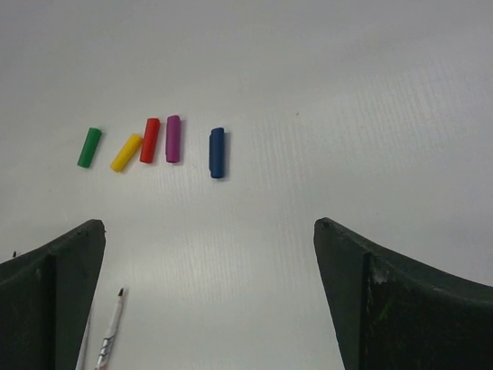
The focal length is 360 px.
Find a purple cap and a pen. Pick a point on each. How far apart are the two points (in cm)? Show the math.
Purple cap: at (173, 120), depth ≈ 31.9 cm
Pen: at (109, 336), depth ≈ 31.3 cm
Difference in the image plane ≈ 20.1 cm
Depth difference = 31.9 − 31.3 = 0.6 cm
Total distance = √(difference in the image plane² + depth difference²) = √(20.1² + 0.6²) = 20.1 cm
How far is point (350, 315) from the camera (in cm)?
11.1
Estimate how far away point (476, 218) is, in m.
0.220
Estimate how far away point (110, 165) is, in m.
0.353
